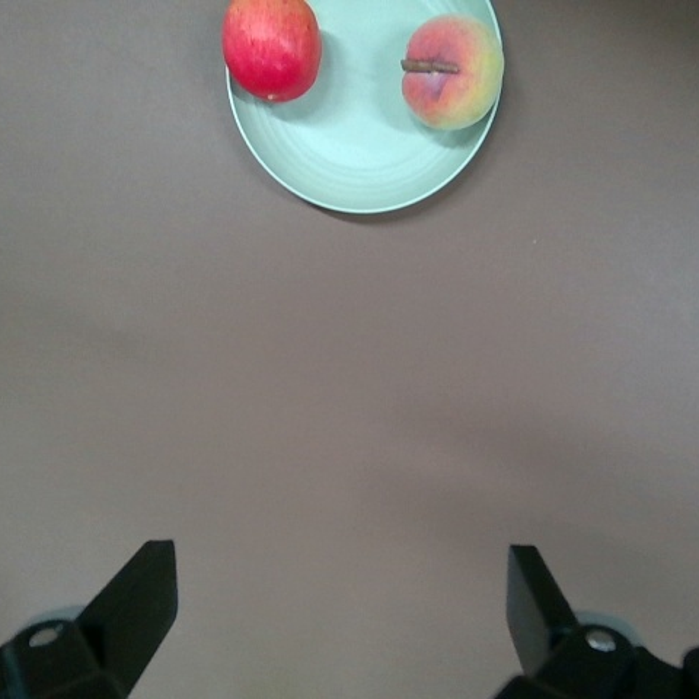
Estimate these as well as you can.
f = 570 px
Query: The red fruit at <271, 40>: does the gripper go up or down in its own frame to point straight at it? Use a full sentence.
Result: To aim directly at the red fruit at <271, 40>, the end effector must shift, in its own frame, up.
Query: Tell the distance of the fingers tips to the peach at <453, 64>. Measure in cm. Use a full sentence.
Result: The gap from the gripper tips to the peach at <453, 64> is around 38.1 centimeters.
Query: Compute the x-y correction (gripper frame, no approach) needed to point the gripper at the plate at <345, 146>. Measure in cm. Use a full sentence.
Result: To center the plate at <345, 146> on the tool axis, the gripper moves 1.9 centimeters left and 19.9 centimeters up.
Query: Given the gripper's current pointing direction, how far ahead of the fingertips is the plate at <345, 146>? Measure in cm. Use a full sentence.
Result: The plate at <345, 146> lies ahead of the gripper tips, along the gripper axis, by 35.1 centimeters.
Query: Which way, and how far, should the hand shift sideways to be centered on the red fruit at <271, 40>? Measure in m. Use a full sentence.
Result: The side-to-side move that centers the gripper on the red fruit at <271, 40> is 0.068 meters left.
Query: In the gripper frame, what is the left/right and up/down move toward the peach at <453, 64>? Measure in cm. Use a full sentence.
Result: In gripper coordinates, pointing the fingers straight at the peach at <453, 64> calls for a shift of 6.6 centimeters right and 24.3 centimeters up.
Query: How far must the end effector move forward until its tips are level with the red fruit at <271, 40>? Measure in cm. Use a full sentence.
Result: Along the tool axis, the red fruit at <271, 40> sits beyond the tool tip by 27.4 centimeters.
